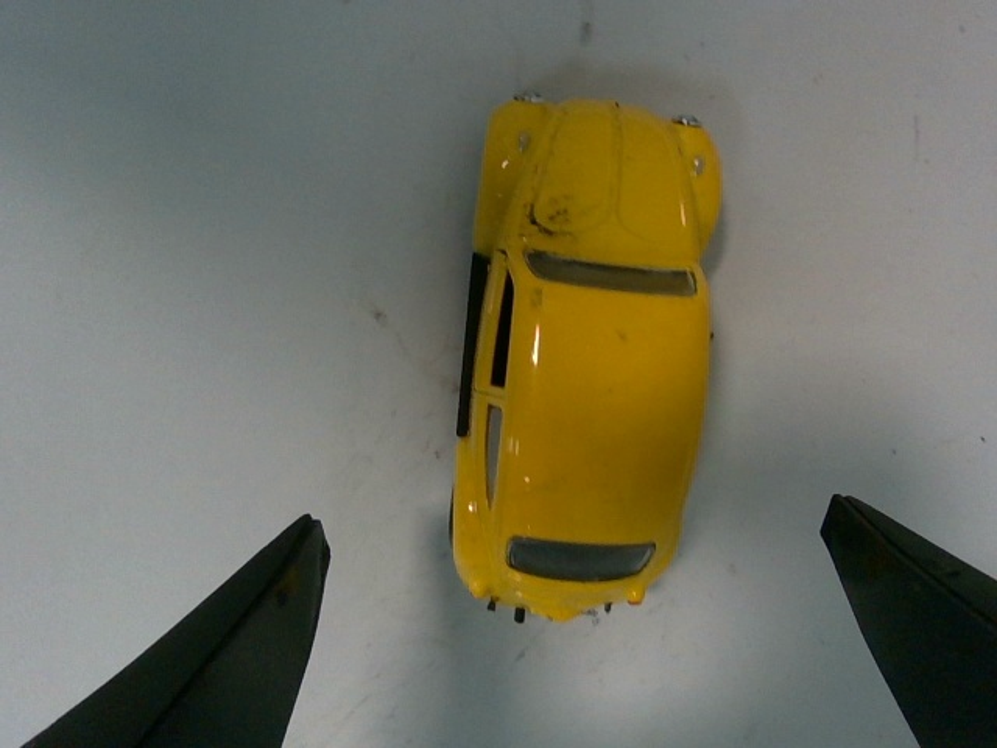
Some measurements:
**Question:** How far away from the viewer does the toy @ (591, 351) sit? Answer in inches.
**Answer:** 3.9

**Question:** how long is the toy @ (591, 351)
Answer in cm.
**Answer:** 9.4

